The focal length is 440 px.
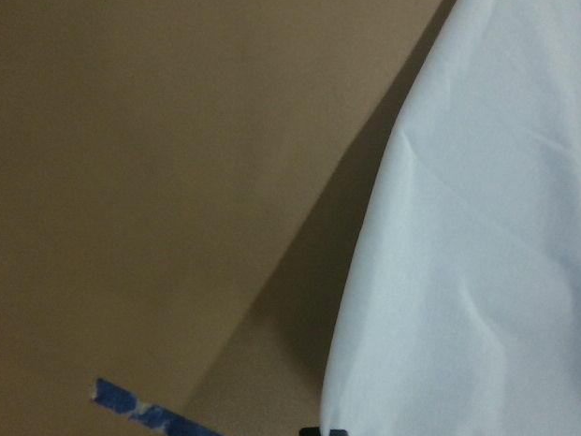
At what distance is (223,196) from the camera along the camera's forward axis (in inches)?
7.90

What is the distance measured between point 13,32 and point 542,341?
30.1 cm

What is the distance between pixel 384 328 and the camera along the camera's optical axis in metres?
0.21

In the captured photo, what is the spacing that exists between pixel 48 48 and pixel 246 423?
186 mm

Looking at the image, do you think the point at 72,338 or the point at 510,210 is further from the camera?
the point at 510,210

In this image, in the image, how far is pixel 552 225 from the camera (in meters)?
0.25

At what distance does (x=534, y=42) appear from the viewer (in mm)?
245

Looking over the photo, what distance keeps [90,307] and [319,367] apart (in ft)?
0.35

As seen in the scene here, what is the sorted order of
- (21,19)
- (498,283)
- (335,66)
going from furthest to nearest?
(498,283) > (335,66) > (21,19)

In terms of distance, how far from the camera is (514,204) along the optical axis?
0.792ft

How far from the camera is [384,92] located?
0.22 m

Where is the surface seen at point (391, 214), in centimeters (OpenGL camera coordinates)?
(5.1, 0.2, -22.0)

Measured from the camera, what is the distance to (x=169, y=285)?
19.4cm

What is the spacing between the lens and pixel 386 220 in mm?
219

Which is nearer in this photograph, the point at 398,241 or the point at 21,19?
the point at 21,19

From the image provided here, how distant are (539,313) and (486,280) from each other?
0.130ft

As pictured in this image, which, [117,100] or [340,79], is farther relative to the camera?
[340,79]

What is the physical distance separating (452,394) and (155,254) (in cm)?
16.6

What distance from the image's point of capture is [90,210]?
186 millimetres

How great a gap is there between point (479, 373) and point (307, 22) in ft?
0.66

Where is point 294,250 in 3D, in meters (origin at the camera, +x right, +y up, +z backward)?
(0.002, -0.016, -0.209)

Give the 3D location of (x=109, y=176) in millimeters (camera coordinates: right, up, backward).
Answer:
(-78, 18, -188)

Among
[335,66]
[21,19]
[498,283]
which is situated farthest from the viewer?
[498,283]
